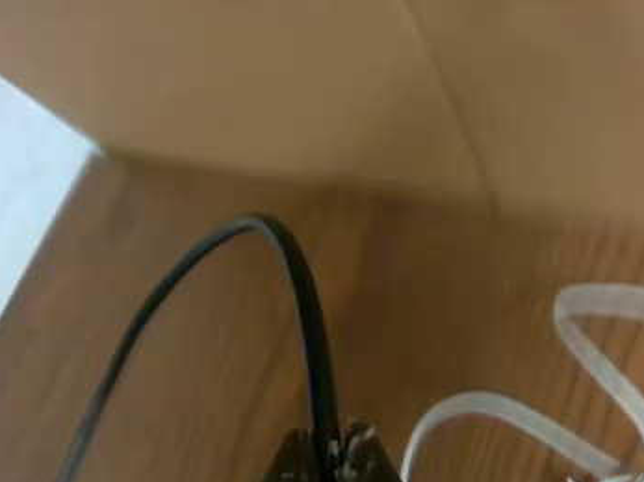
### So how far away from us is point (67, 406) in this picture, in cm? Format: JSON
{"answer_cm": 45.4}

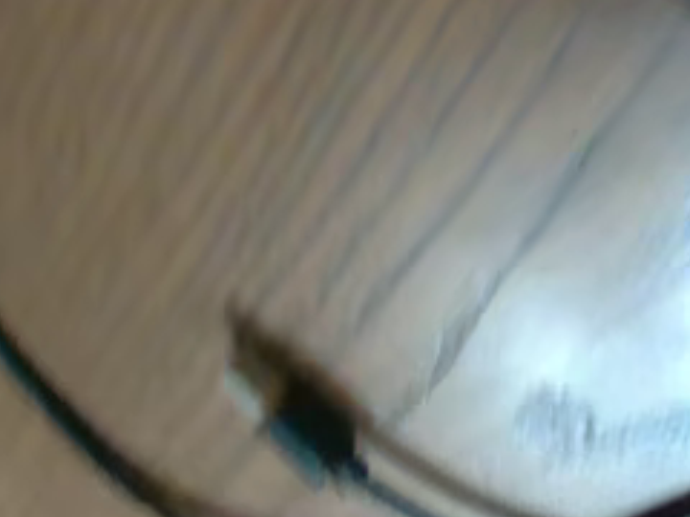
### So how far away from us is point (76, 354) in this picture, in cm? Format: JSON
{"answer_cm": 19.8}

